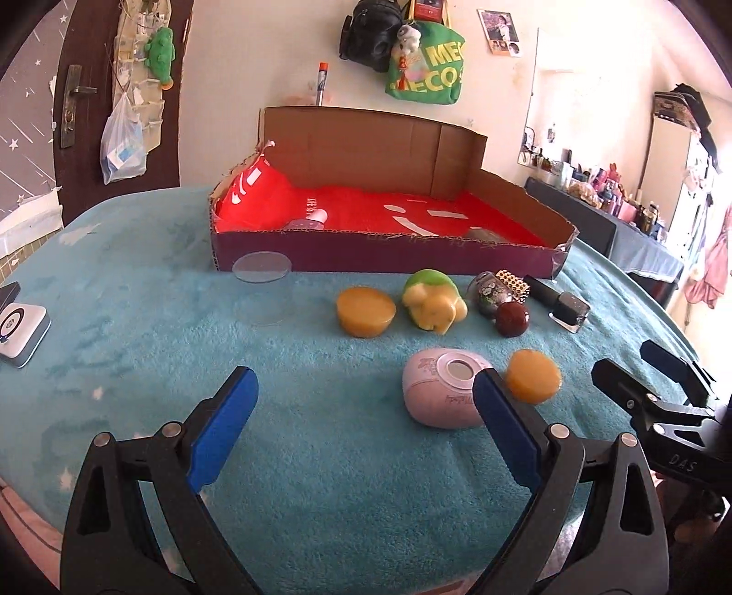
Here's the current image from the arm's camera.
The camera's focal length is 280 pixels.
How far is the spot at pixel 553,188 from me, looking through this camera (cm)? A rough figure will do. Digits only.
111
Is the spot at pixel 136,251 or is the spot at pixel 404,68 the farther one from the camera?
spot at pixel 404,68
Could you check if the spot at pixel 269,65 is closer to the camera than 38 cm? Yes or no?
no
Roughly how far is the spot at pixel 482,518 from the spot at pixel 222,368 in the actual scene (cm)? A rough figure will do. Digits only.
15
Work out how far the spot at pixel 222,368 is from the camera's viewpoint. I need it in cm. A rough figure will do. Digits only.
14
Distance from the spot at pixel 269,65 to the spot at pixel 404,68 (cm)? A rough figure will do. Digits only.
60
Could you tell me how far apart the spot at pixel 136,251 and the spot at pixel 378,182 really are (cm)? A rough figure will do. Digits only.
37
